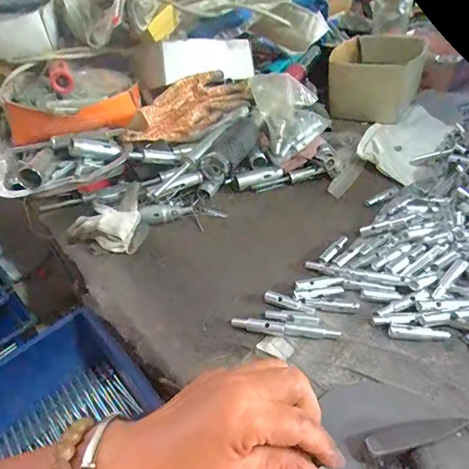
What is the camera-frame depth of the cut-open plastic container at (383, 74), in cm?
71.0
